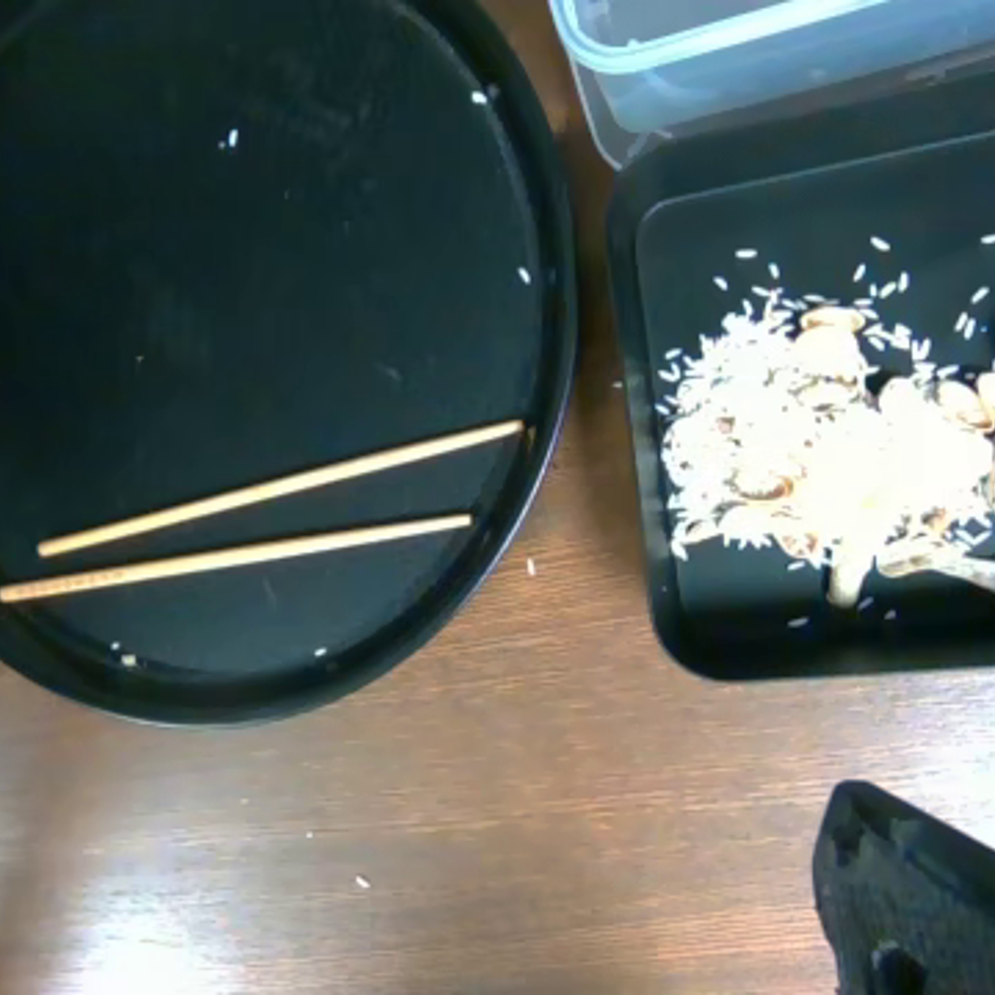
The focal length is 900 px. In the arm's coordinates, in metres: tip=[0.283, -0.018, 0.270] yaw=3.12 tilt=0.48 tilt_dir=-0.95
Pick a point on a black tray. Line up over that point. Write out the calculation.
Black tray: at (905, 167)
Where the gripper would land: (594, 551)
Error right in the image ≈ 0.106 m
Error up in the image ≈ 0.142 m
Image right, in the arm's axes = (cos(yaw), sin(yaw)) = (cos(3.12), sin(3.12)) = (-1.000, 0.022)
Image up, in the arm's axes = (-sin(yaw), cos(yaw)) = (-0.022, -1.000)
Move = error right × image right + error up × image up = 0.106 × (-1.000, 0.022) + 0.142 × (-0.022, -1.000) = (-0.109, -0.140) m
Goal = tip + move = (0.283, -0.018) + (-0.109, -0.140) = (0.174, -0.158) m
Length of the move = √((-0.109)² + (-0.140)²) = 0.177 m
Already lined up (within 0.02 m)? 0.177 ≥ 0.02, so no
